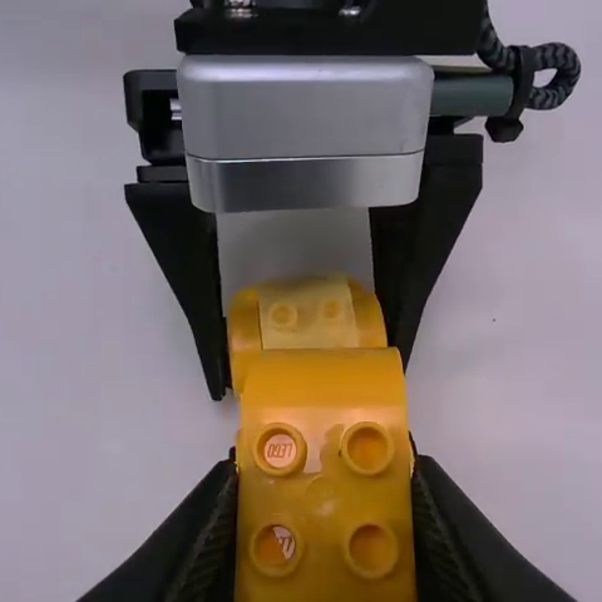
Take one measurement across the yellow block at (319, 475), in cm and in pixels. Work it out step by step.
Actual size ≈ 3.0 cm
Edge pixels: (240, 475), (408, 475)
Size in the image = 408 − 240 = 168 px
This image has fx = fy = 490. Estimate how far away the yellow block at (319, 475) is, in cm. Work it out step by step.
Depth = focal length × actual size / size in the image = 490 × 3.0 / 168 = 8.8 cm
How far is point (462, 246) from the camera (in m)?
0.230
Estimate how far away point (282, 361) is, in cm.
10.3
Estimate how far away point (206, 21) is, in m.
0.095
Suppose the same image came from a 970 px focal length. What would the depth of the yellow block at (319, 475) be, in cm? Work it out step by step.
Depth = focal length × actual size / size in the image = 970 × 3.0 / 168 = 17.3 cm
